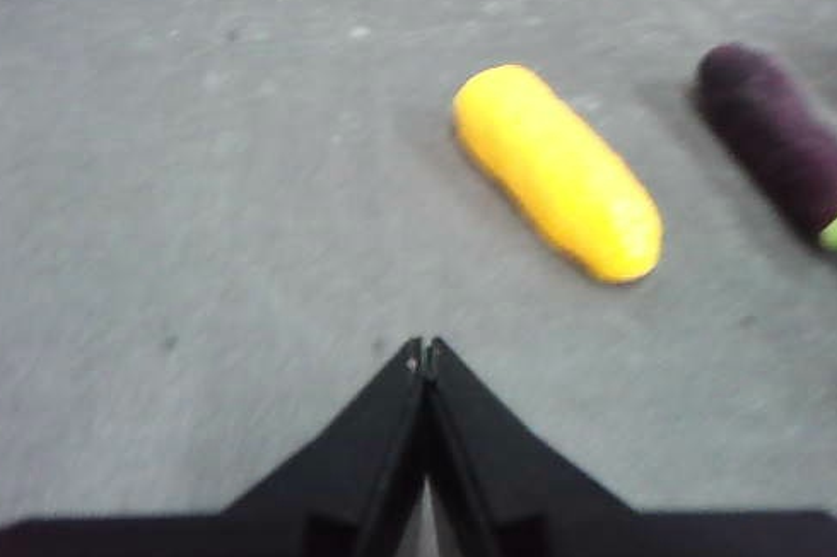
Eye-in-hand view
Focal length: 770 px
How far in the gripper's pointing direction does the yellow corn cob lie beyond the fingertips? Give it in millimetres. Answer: 210
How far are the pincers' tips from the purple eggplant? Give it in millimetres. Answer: 311
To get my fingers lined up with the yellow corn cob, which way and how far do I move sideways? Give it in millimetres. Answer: right by 47
